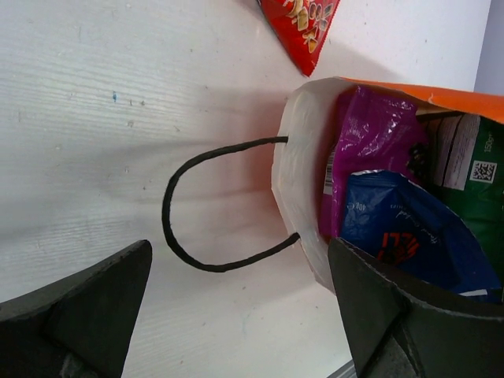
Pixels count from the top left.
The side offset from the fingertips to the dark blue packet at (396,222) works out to 11 centimetres to the right.
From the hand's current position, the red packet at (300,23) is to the right.
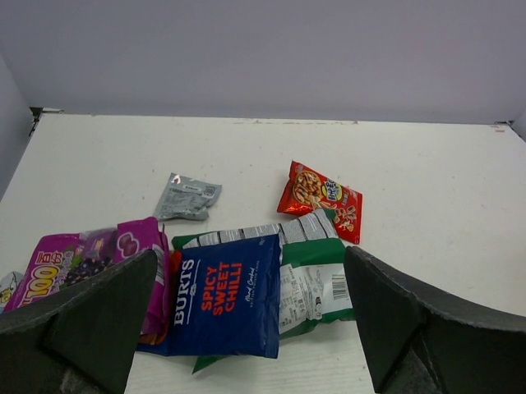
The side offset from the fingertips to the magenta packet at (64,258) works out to 23 centimetres to the left.
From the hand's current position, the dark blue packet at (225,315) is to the left.
